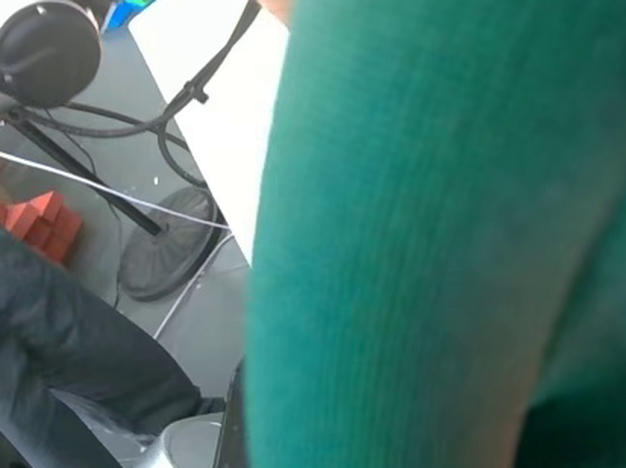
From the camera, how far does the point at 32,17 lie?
1.024ft

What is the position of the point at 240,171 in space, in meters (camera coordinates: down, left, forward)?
(-0.050, 0.058, 0.482)

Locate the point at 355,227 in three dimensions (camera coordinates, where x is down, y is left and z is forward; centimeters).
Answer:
(-0.1, -0.4, 4.9)

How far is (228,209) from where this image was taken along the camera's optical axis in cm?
45.0

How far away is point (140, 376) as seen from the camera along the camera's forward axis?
959 millimetres

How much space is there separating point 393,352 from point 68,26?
0.328 m

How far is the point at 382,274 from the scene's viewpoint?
0.050 meters

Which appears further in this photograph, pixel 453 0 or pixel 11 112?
pixel 11 112

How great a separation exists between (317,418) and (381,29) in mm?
33

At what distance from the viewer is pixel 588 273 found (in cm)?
5.7

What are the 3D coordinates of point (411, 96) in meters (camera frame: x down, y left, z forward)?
(-0.011, -0.008, 0.047)

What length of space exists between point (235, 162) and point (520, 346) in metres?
0.453

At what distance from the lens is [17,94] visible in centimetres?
33.0

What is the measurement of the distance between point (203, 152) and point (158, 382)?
23.31 inches

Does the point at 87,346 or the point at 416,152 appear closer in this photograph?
the point at 416,152

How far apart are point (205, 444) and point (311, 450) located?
42.1 centimetres

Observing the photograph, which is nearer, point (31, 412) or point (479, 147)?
point (479, 147)

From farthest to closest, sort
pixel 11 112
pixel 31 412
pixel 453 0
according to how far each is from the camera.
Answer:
pixel 31 412, pixel 11 112, pixel 453 0

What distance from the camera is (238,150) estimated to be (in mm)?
504

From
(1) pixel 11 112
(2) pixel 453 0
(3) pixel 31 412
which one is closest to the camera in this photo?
(2) pixel 453 0

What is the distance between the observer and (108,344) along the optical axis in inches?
34.90

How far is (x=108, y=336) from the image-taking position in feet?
2.917

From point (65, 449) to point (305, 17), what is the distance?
2.580 ft
